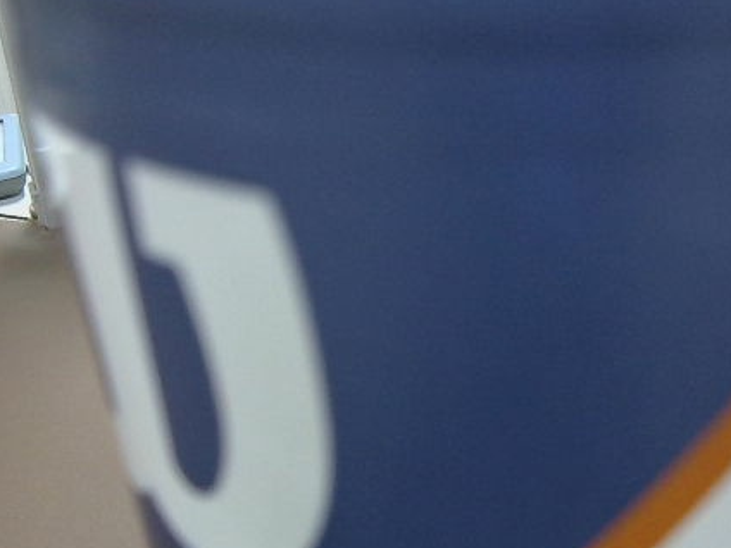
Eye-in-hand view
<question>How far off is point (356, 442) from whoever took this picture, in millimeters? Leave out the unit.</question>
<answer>127</answer>
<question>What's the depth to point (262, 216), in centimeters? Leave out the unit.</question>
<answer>13.1</answer>
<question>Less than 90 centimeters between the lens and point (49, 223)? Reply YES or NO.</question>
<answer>YES</answer>
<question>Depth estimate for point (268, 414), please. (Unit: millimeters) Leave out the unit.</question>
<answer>138</answer>
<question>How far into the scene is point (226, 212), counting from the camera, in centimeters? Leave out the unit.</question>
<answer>13.8</answer>
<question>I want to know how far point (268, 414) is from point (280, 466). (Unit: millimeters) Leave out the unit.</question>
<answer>9</answer>
